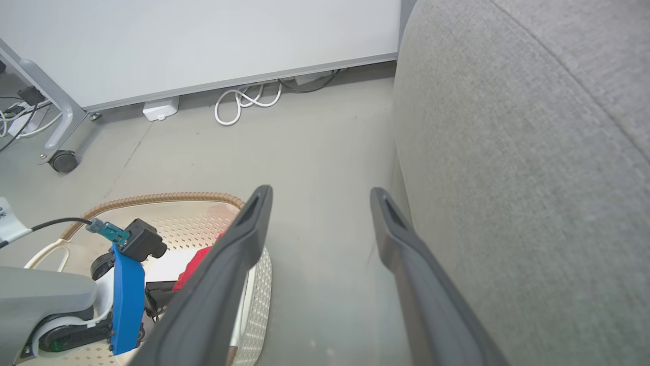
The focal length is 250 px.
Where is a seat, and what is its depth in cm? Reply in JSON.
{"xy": [533, 153], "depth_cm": 11.4}
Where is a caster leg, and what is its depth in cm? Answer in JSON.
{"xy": [63, 161], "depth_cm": 63.6}
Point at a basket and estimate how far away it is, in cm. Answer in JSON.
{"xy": [162, 196], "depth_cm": 34.1}
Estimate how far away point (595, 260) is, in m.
0.08
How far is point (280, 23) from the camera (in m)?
0.55
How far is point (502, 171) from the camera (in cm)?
12.9
